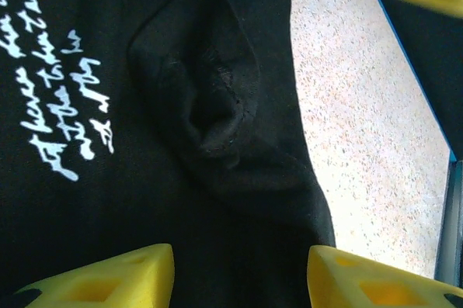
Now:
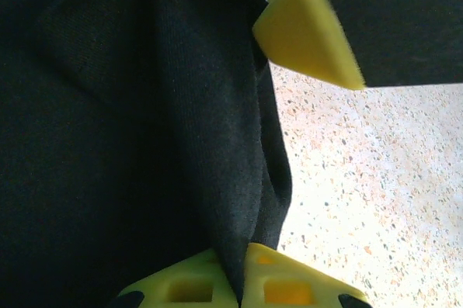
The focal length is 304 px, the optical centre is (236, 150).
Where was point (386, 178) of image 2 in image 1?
[370, 187]
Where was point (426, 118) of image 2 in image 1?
[405, 152]
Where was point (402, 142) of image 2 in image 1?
[385, 164]
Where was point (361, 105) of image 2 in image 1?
[358, 128]
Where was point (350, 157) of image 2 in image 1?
[347, 163]
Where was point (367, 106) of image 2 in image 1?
[362, 130]
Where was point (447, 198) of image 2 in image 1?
[413, 217]
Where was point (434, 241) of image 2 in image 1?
[400, 245]
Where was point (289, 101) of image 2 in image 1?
[309, 110]
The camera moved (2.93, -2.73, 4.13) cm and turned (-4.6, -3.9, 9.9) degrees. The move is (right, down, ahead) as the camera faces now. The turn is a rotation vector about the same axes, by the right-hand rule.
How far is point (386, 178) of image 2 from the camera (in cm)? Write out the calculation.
Same point in image 1: (370, 187)
Lens distortion: small
With the camera's turn undone = (370, 187) rotated by (4.6, 3.9, -9.9) degrees = (397, 137)
Parallax in y = 137 − 178 = -41 px
Pixels from centre = 137 − 150 = -13 px
Depth = (focal length × move down − pixels from centre × move ahead) ÷ parallax = (304 × (-2.73) − (-13) × 4.13) ÷ (-41) = (-829.92 − (-53.69)) ÷ (-41) = -776.23 ÷ (-41) = 18.9 cm
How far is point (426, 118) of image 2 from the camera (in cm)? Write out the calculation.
Same point in image 1: (405, 152)
Lens distortion: small
With the camera's turn undone = (405, 152) rotated by (4.6, 3.9, -9.9) degrees = (430, 95)
Parallax in y = 95 − 118 = -23 px
Pixels from centre = 95 − 150 = -55 px
Depth = (focal length × move down − pixels from centre × move ahead) ÷ parallax = (304 × (-2.73) − (-55) × 4.13) ÷ (-23) = (-829.92 − (-227.15)) ÷ (-23) = -602.77 ÷ (-23) = 26.2 cm
